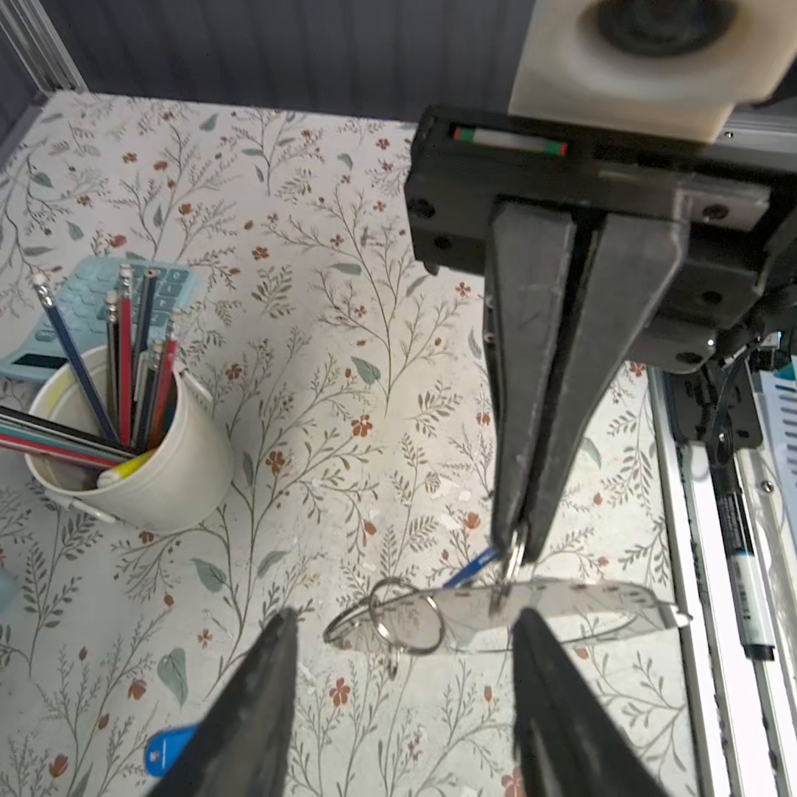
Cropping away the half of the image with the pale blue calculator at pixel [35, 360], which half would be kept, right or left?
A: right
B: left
A

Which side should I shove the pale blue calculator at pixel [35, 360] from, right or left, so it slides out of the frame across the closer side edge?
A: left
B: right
B

